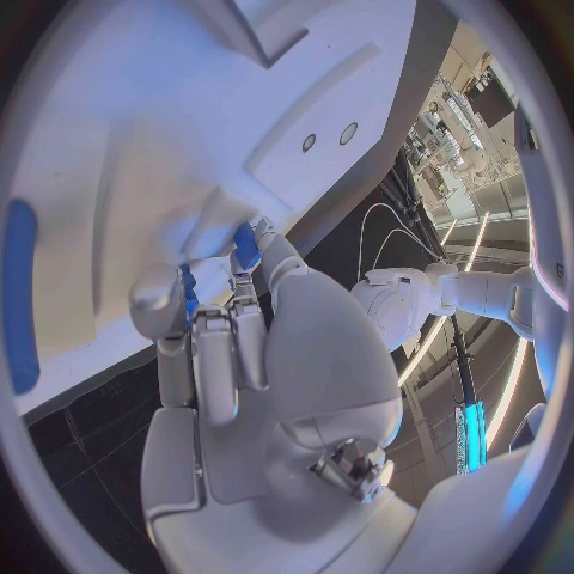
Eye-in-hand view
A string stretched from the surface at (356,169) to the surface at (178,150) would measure 263 mm.
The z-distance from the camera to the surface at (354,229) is 595 mm.
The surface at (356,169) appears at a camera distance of 222 mm.
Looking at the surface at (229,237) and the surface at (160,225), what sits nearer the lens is the surface at (160,225).
